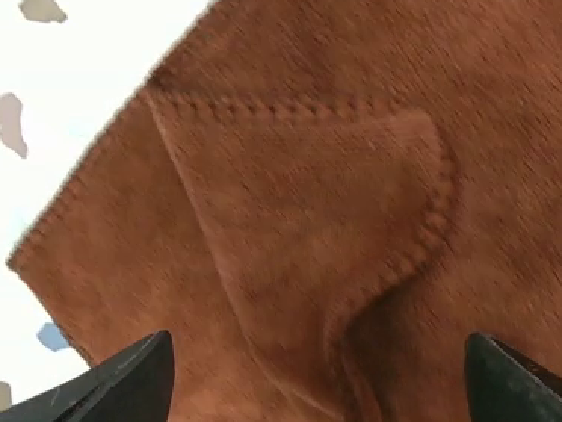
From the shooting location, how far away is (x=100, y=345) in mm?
200

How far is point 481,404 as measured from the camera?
0.128 meters

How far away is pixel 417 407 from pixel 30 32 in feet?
0.499

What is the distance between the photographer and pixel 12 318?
8.35 inches

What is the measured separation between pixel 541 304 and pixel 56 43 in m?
0.149

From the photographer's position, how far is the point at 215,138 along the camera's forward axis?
5.71 inches

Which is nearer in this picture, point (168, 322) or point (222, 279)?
point (222, 279)

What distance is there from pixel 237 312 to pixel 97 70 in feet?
0.254

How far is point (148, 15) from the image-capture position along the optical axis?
0.164 metres

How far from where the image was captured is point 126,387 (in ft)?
0.368

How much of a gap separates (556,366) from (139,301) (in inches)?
4.90

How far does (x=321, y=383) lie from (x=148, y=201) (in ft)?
0.236

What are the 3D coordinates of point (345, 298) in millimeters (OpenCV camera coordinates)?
(17, 23, 155)

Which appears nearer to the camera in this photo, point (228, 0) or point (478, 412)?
point (478, 412)

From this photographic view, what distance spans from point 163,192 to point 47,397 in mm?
83

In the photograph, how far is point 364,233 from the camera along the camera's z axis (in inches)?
5.90

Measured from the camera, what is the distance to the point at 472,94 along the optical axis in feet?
0.451

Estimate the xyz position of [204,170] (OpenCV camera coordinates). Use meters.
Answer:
(-0.018, -0.010, 0.149)

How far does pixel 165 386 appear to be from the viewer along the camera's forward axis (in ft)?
0.457

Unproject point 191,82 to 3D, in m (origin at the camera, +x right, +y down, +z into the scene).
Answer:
(-0.023, -0.033, 0.160)

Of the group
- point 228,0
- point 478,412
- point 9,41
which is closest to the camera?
point 478,412

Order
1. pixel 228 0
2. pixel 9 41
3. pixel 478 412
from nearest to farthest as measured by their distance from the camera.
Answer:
pixel 478 412, pixel 228 0, pixel 9 41

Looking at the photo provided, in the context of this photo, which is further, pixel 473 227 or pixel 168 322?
pixel 168 322
